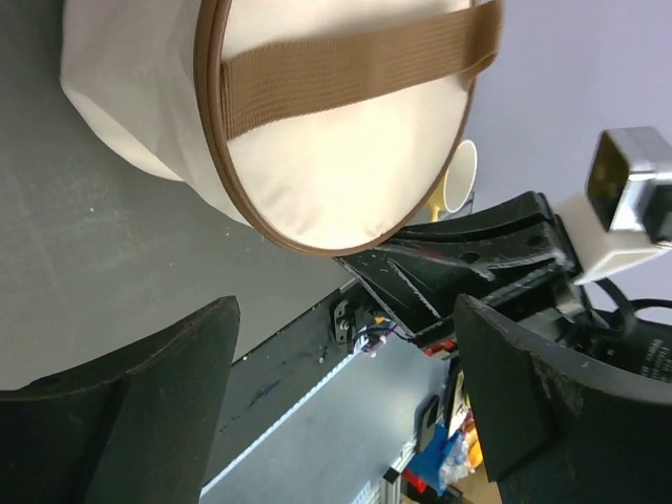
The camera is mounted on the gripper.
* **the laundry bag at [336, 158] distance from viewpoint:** 18.1 cm.
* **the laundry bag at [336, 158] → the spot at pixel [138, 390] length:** 13.0 cm.
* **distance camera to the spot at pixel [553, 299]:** 21.1 cm.
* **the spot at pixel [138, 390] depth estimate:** 7.6 cm.
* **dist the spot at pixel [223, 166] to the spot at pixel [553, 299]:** 17.4 cm.
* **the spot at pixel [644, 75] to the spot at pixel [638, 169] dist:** 48.3 cm.
